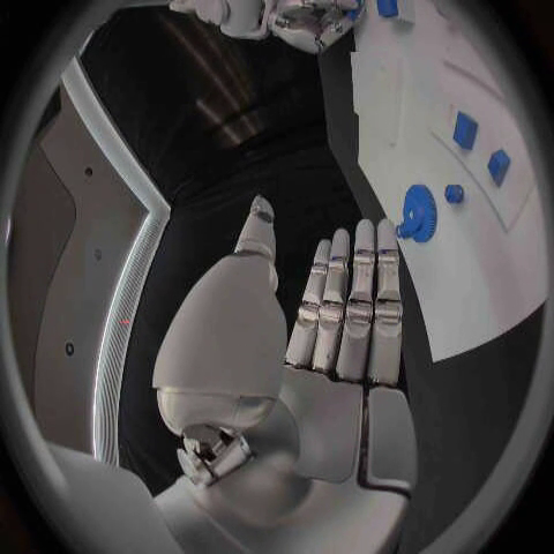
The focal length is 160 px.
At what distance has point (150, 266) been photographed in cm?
133.4

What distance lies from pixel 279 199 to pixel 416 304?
0.918 m

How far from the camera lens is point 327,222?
2.625 feet

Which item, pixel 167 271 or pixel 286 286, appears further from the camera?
pixel 167 271

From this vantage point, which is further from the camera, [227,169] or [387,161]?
[227,169]

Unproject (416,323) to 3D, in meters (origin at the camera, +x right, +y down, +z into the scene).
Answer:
(0.235, 0.063, 0.202)

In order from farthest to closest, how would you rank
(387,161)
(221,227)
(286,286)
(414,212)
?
(221,227) > (286,286) > (387,161) > (414,212)

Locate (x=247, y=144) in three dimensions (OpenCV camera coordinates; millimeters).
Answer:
(-250, -853, 1075)

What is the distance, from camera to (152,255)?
1.354m

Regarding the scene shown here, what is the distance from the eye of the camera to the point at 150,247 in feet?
4.388

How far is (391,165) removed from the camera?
7.48 inches

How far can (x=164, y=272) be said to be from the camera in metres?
1.183

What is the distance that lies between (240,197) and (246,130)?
43.4 cm

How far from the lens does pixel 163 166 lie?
1.158m

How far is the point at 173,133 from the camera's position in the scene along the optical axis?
0.933 meters

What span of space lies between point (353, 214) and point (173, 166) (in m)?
1.593

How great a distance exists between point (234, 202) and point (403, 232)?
114.5 centimetres

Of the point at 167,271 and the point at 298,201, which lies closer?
the point at 298,201

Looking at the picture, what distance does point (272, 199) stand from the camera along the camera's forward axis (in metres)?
0.987

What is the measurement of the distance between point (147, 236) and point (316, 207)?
1.685 m

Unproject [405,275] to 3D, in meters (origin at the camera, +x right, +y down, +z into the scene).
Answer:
(0.226, -0.003, 0.225)

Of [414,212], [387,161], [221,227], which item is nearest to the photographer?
[414,212]

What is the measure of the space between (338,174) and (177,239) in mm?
1406
